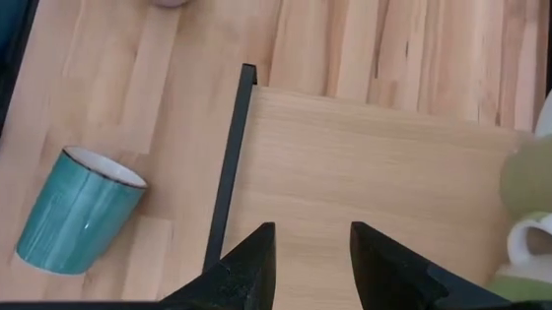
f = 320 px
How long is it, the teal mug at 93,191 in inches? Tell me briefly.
I'd say 5.6 inches.

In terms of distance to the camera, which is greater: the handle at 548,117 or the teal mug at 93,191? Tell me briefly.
Looks like the teal mug.

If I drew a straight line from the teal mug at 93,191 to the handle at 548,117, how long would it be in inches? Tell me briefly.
16.3 inches

